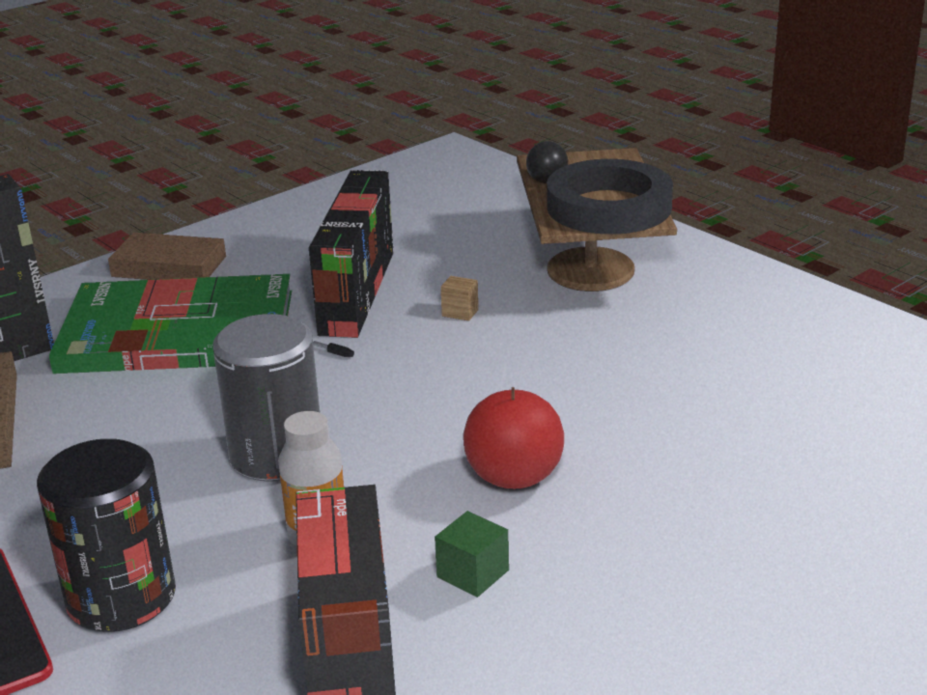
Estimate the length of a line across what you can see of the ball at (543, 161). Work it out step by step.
Actual size ≈ 3.8 cm
Endpoints: (530, 173), (560, 146)
Apparent size = √((560 − 530)² + (173 − 146)²) = 40 px
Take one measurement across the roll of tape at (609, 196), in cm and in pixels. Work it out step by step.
Actual size ≈ 11.0 cm
Endpoints: (547, 196), (671, 196)
Apparent size = 671 − 547 = 124 px
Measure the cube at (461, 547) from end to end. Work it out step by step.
Actual size ≈ 5.8 cm
Endpoints: (436, 535), (508, 571)
Apparent size = √((508 − 436)² + (571 − 535)²) = 80 px
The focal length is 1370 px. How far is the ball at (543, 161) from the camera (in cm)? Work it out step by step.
Distance = focal length × actual size ÷ apparent size = 1370 × 3.8 ÷ 40 = 130.2 cm
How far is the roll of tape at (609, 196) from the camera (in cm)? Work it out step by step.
Distance = focal length × actual size ÷ apparent size = 1370 × 11.0 ÷ 124 = 121.5 cm
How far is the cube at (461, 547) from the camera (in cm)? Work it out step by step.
Distance = focal length × actual size ÷ apparent size = 1370 × 5.8 ÷ 80 = 99.3 cm
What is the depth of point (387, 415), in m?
1.125
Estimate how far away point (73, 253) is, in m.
3.548
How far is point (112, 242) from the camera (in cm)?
359.5
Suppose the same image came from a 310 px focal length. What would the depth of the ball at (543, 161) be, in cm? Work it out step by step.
Distance = focal length × actual size ÷ apparent size = 310 × 3.8 ÷ 40 = 29.4 cm
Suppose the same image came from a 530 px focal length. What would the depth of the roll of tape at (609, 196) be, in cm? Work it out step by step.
Distance = focal length × actual size ÷ apparent size = 530 × 11.0 ÷ 124 = 47.0 cm
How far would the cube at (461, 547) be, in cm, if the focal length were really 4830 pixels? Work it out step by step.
Distance = focal length × actual size ÷ apparent size = 4830 × 5.8 ÷ 80 = 350.2 cm
